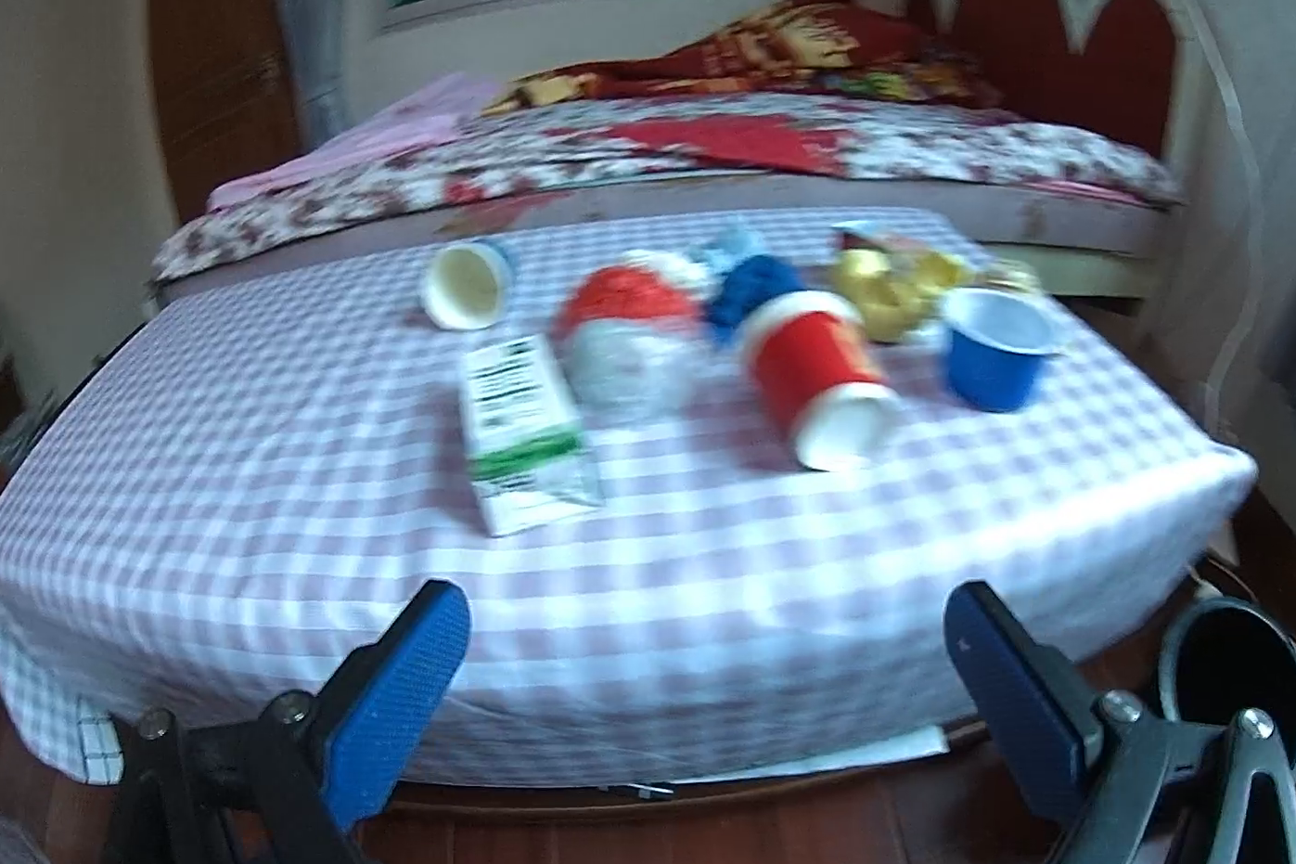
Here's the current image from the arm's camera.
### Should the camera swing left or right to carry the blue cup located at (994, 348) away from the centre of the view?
Left

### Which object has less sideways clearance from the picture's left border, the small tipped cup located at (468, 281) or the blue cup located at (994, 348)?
The small tipped cup

